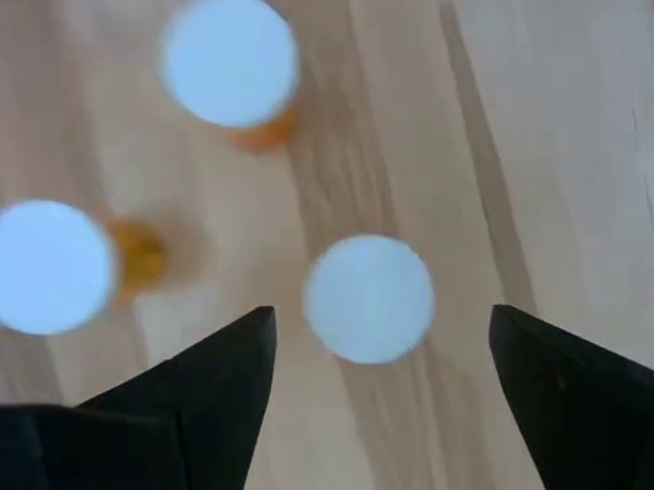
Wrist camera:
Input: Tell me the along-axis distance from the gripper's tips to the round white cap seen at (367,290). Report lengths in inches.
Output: 1.7
